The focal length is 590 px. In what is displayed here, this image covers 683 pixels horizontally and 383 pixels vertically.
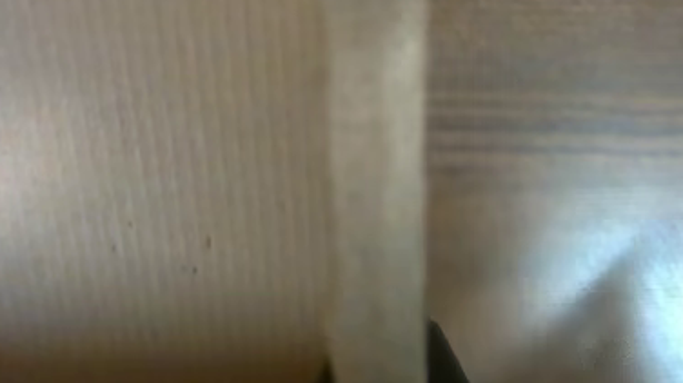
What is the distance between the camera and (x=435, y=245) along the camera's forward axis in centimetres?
27.3

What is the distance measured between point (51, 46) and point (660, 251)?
290 millimetres

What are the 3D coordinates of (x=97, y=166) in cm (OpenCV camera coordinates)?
(-10.2, -1.1, 26.1)

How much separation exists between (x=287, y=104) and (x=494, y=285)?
12.9 centimetres

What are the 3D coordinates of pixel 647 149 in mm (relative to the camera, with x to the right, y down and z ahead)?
(145, -19, 265)

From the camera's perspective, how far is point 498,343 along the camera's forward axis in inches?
11.31

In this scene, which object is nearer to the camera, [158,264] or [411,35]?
[411,35]

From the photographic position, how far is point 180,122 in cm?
25.8

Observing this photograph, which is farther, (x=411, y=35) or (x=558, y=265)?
(x=558, y=265)

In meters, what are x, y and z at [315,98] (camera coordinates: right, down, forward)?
(-0.011, -0.040, 0.256)

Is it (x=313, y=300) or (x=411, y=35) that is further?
(x=313, y=300)

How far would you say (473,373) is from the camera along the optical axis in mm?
291

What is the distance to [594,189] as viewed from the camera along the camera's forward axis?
0.269 metres

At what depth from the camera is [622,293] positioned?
0.929 ft

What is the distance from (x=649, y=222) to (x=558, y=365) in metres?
0.084

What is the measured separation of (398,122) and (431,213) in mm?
45

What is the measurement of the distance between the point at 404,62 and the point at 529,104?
60mm

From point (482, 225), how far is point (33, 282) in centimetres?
20.0

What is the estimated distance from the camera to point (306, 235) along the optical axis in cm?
27.1

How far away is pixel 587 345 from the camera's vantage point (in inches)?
11.40

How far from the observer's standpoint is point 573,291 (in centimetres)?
28.2
